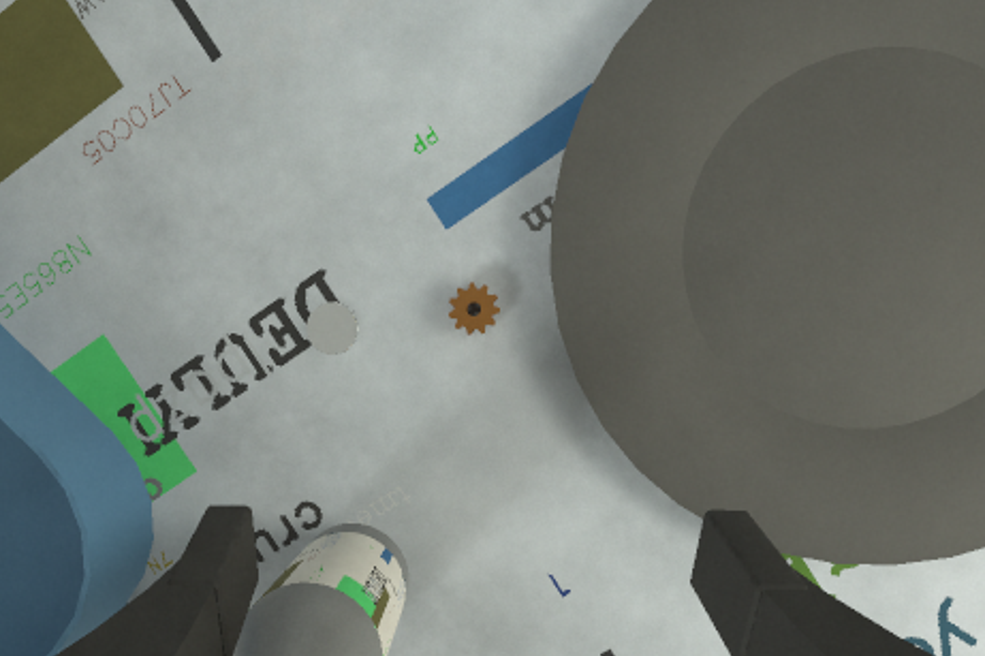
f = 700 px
What's the planar correction from the current tool axis to the plate @ (857, 231) (centimetres)?

right 17.1 centimeters, up 1.7 centimeters

In this picture, how far from the camera is the gear @ (466, 302) (centimetres)?

29.9 centimeters

For alignment with the coin @ (332, 328), what lateral step should the arm take (centimetres)?

left 4.9 centimeters

Where is point (370, 195) left-right relative to the gripper fingers, and how far (centimetres)?

left 3.1 centimeters

